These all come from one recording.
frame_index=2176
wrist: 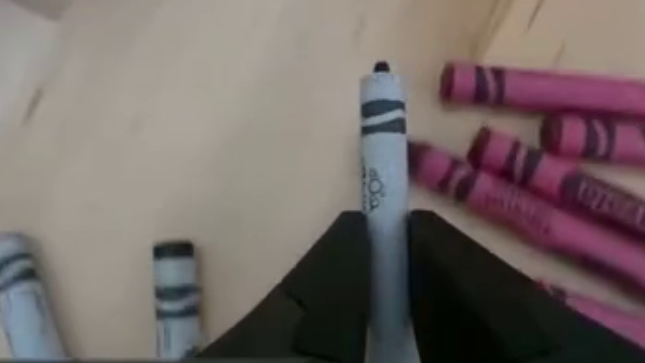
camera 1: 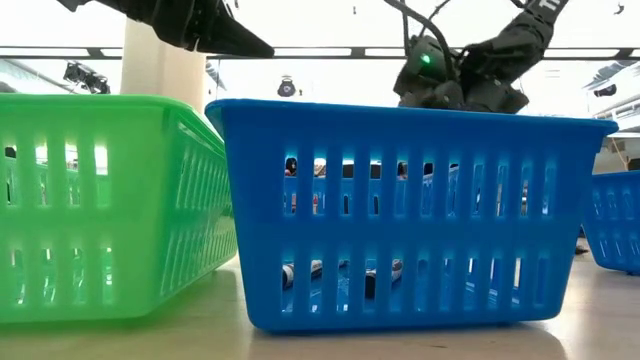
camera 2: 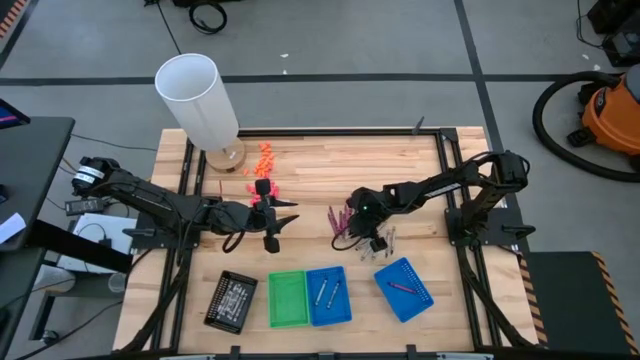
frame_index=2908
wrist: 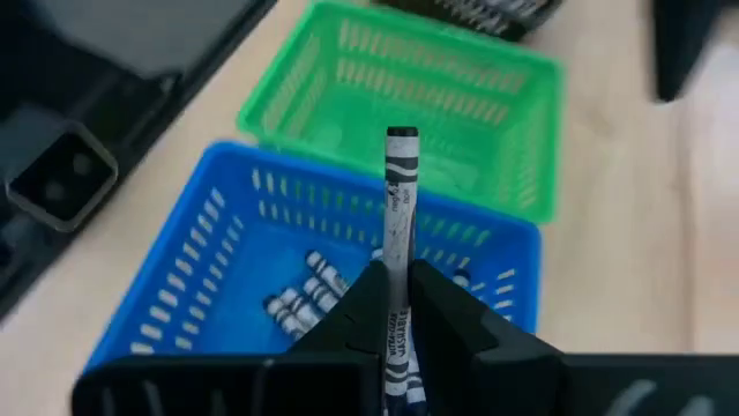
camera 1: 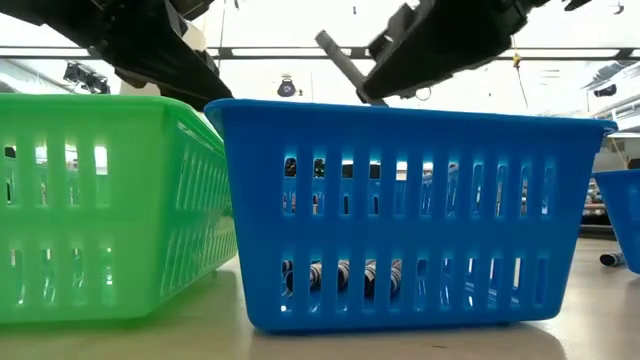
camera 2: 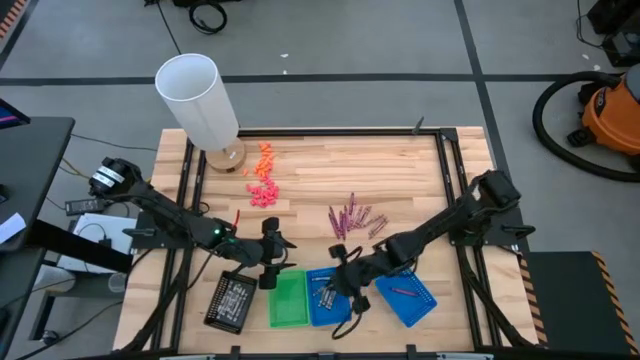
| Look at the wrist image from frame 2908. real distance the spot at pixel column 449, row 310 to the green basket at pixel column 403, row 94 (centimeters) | 21.0 |
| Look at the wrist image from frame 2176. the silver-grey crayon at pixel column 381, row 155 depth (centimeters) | 10.5 |
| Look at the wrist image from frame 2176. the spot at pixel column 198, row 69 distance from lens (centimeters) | 13.7 |
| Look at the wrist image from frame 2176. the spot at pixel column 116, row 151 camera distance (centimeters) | 13.4 |
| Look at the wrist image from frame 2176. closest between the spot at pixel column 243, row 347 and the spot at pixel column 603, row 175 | spot at pixel column 243, row 347 |
